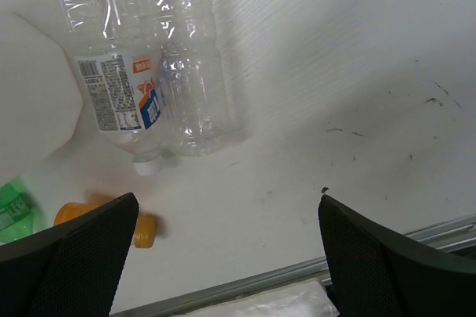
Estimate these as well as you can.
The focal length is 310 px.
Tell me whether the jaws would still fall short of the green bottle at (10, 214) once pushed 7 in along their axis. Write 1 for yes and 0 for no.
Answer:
0
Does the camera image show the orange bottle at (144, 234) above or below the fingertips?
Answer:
below
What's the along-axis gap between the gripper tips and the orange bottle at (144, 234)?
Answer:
9.5 cm
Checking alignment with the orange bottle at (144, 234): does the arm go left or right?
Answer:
left
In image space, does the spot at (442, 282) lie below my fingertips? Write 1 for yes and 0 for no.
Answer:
1
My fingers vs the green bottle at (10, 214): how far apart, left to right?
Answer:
left by 32.5 cm
